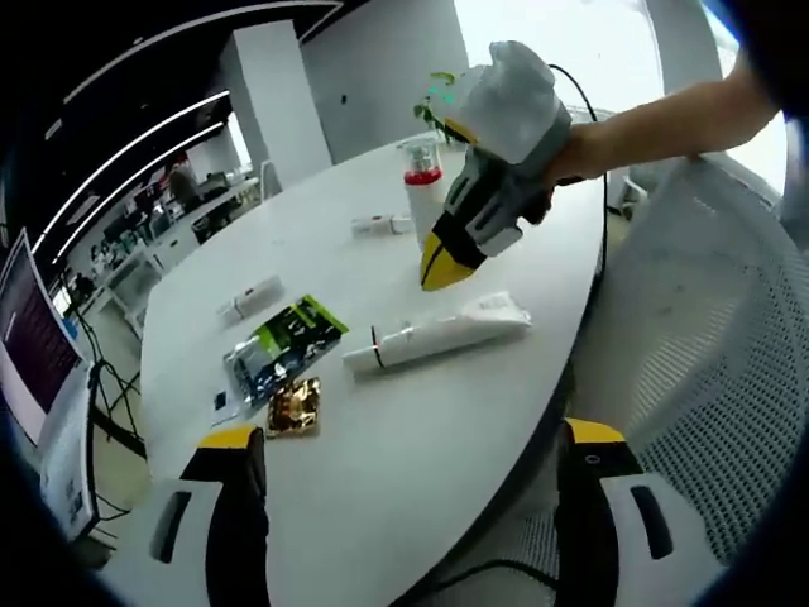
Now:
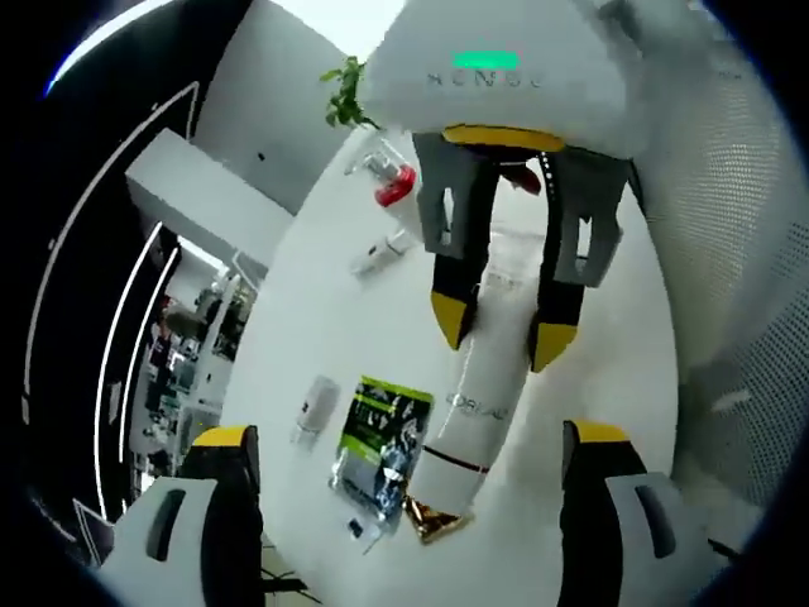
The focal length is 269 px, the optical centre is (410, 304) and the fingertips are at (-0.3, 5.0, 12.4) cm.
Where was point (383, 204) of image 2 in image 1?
[408, 182]
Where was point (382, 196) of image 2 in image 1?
[409, 177]
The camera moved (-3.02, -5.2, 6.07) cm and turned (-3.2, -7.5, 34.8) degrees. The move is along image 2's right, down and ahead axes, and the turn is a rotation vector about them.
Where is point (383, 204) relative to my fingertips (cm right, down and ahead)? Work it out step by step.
In image 1: (408, 182)
Lens distortion: too large to triangulate
Depth by eye ≈ 22.4 cm
Right of the camera ≈ -2.4 cm
Down from the camera ≈ -8.8 cm
From the fingertips = (right, down, depth) − fingertips = (-2.4, -8.8, 22.4) − (-0.3, 5.0, 12.4) = (-2.1, -13.8, 10.0) cm
Would closing now pinch that exact spot? no
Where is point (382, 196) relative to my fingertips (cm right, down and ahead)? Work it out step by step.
In image 1: (409, 177)
Lens distortion: too large to triangulate
Depth by eye ≈ 22.0 cm
Right of the camera ≈ -2.5 cm
Down from the camera ≈ -9.3 cm
From the fingertips = (right, down, depth) − fingertips = (-2.5, -9.3, 22.0) − (-0.3, 5.0, 12.4) = (-2.2, -14.3, 9.6) cm
Would closing now pinch that exact spot? no
